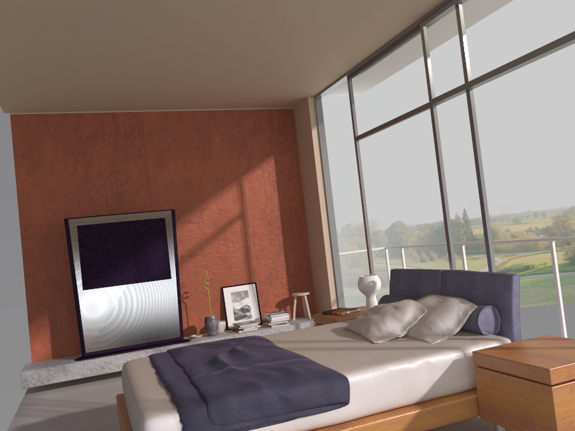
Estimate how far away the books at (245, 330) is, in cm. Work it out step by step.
Edge pixels: (232, 331), (258, 327)
True size ~ 32.2 cm
Size in pixels = sqrt((258 - 232)**2 + (331 - 327)**2) = 26 px
Focal length ~ 590 px
Depth = focal length * true size / size in pixels = 590 * 32.2 / 26 = 730.7 cm
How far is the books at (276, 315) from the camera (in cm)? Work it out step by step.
Edge pixels: (263, 314), (289, 315)
True size ~ 32.7 cm
Size in pixels = sqrt((289 - 263)**2 + (315 - 314)**2) = 26 px
Depth = focal length * true size / size in pixels = 590 * 32.7 / 26 = 742.0 cm
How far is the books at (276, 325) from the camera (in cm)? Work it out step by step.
Edge pixels: (266, 325), (289, 323)
True size ~ 29.3 cm
Size in pixels = sqrt((289 - 266)**2 + (325 - 323)**2) = 23 px
Depth = focal length * true size / size in pixels = 590 * 29.3 / 23 = 751.6 cm
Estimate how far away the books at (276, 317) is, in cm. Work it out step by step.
Edge pixels: (263, 317), (289, 315)
True size ~ 32.9 cm
Size in pixels = sqrt((289 - 263)**2 + (317 - 315)**2) = 26 px
Depth = focal length * true size / size in pixels = 590 * 32.9 / 26 = 746.6 cm
